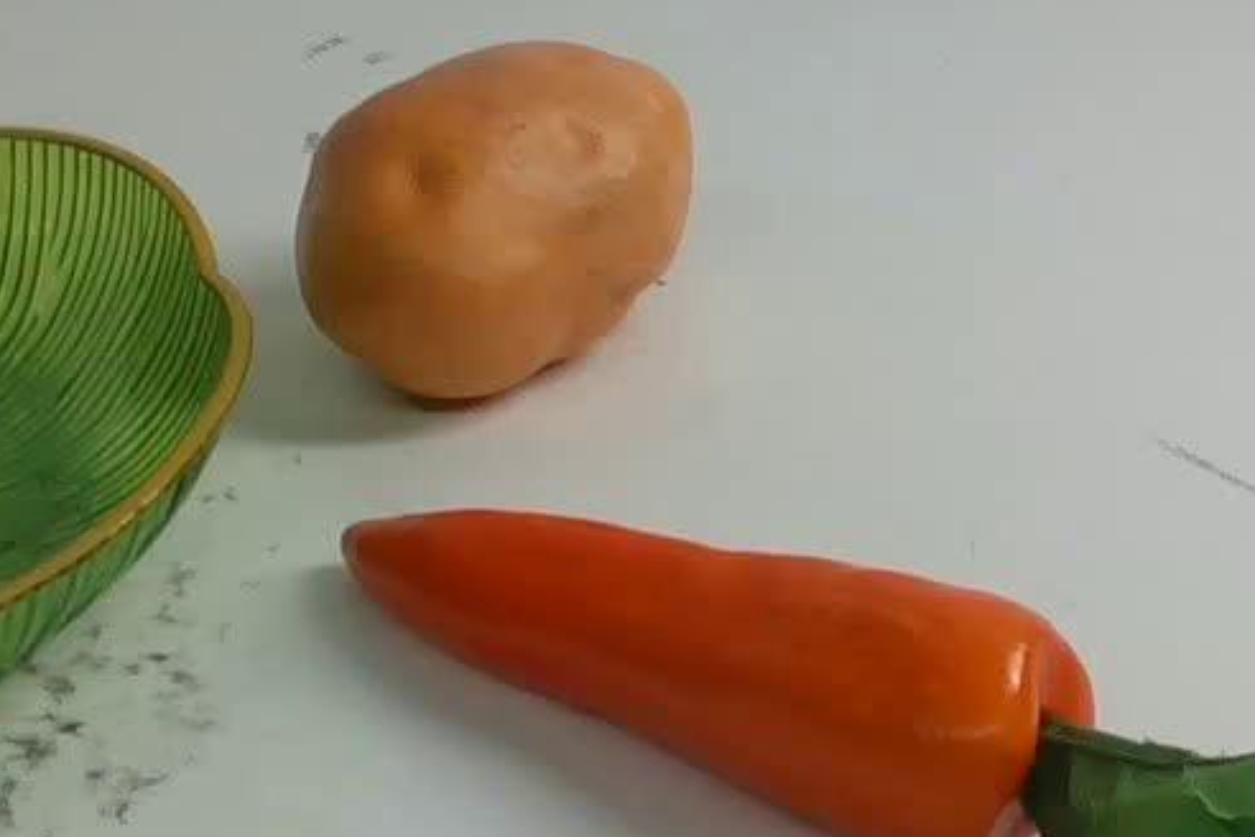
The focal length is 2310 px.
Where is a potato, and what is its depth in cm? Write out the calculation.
Position in the image: (498, 182)
Edges: (309, 307), (687, 118)
Size in pixels = √((687 - 309)² + (307 - 118)²) = 423 px
Real size ≈ 8.7 cm
Depth = focal length · real size / size in pixels = 2310 · 8.7 / 423 = 47.5 cm
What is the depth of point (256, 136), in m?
0.578
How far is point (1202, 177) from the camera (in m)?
0.563
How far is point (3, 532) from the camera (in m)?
0.419
